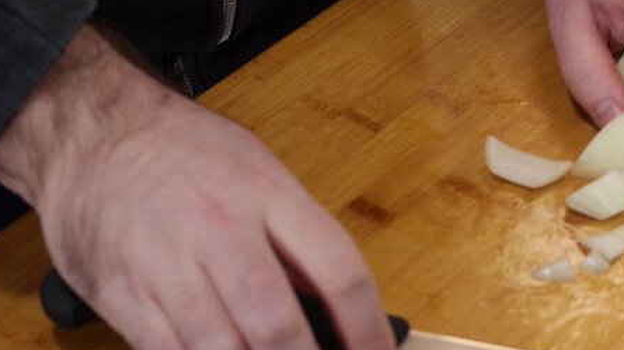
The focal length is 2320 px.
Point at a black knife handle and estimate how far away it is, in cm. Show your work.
Position in the image: (312, 305)
Edge pixels: (39, 297), (401, 342)
Span in the image = √((401 - 39)² + (342 - 297)²) = 365 px
Physical span ≈ 14.2 cm
Depth = focal length × physical span / span in the image = 2320 × 14.2 / 365 = 90.3 cm
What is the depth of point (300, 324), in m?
0.864
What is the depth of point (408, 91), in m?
1.056
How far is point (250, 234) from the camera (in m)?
0.867
